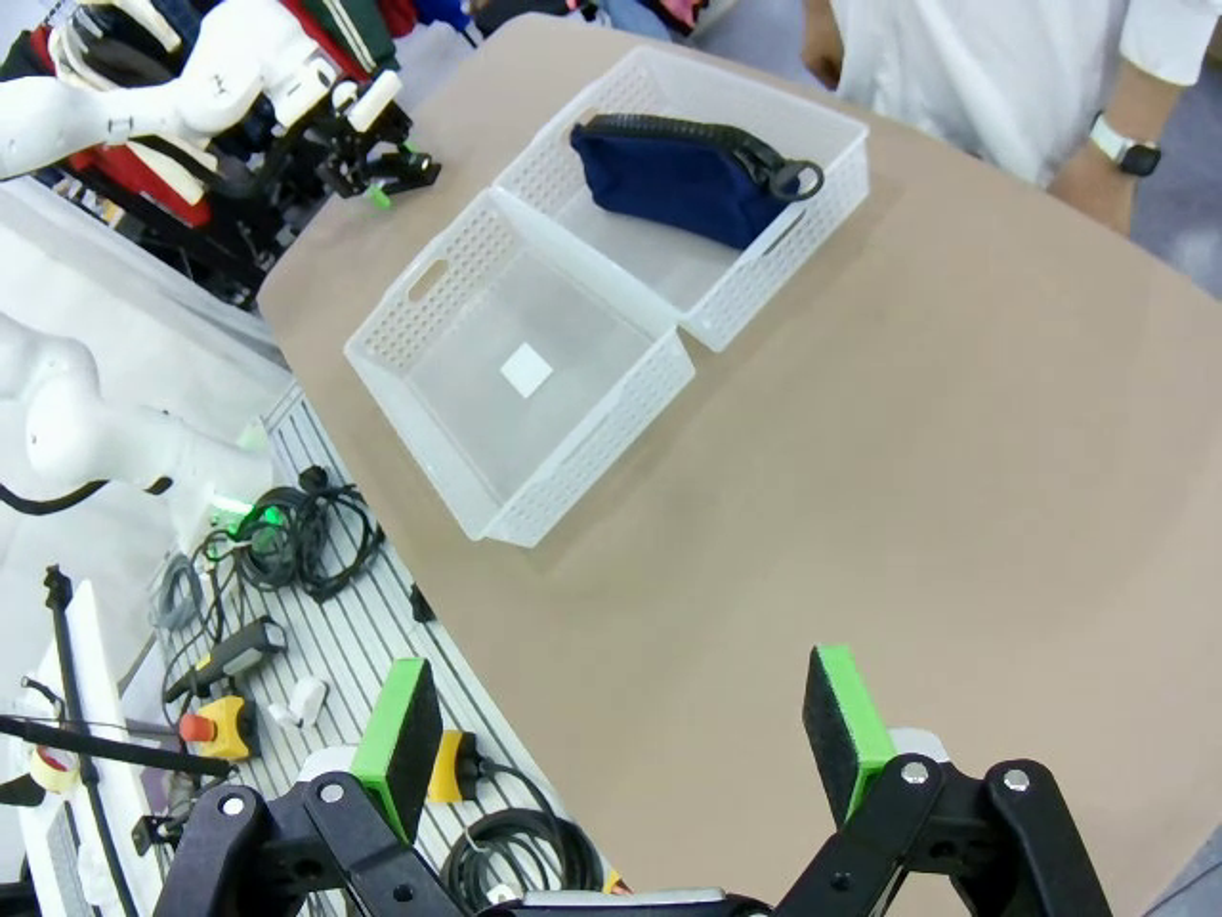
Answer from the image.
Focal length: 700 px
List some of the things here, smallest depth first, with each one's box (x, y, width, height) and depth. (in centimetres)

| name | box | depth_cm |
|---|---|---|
| wristwatch | [1090, 113, 71, 65] | 43.8 |
| white plastic basket | [496, 48, 373, 304] | 46.7 |
| navy blue pouch | [569, 115, 254, 135] | 50.6 |
| white square sticker | [500, 344, 54, 55] | 61.8 |
| white plastic basket | [346, 191, 349, 355] | 62.8 |

